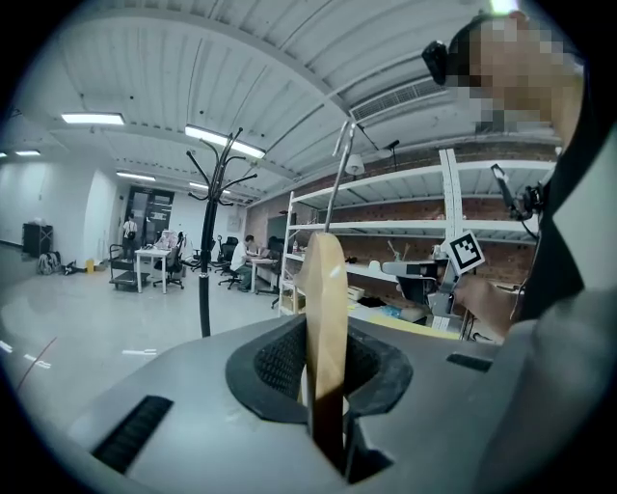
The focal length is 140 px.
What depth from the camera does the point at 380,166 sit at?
1.800 metres

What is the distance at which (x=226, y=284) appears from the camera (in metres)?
3.281

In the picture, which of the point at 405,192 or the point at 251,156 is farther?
the point at 251,156

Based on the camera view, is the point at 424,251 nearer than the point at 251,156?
Yes

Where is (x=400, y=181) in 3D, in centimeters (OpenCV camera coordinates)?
(81.9, -58.0, 114.7)

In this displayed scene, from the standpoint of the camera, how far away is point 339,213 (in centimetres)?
225.7

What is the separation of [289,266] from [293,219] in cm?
122.1

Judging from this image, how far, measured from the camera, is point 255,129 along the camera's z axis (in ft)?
6.027

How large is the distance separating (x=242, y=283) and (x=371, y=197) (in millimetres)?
3020

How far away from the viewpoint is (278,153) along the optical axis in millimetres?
2539

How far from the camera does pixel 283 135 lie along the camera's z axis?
1995 mm

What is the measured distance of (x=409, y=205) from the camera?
58.68 inches

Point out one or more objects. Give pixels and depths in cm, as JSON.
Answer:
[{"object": "coat rack", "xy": [208, 240], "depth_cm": 61.2}]

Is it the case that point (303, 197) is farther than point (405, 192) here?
Yes

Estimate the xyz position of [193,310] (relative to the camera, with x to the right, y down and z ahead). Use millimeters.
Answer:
(-1829, 1013, 1789)

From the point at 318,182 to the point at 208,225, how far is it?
2.526m

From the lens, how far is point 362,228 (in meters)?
1.380

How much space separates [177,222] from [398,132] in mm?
6227
